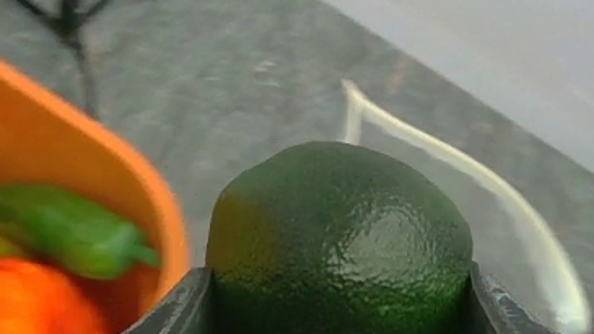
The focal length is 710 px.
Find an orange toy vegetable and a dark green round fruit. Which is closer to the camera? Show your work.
Orange toy vegetable: at (7, 325), depth ≈ 25.7 cm
Dark green round fruit: at (342, 243), depth ≈ 11.9 cm
Comparison: 11.9 < 25.7
Answer: dark green round fruit
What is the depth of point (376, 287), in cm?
11.8
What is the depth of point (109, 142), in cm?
29.9
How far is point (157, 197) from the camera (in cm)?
29.1
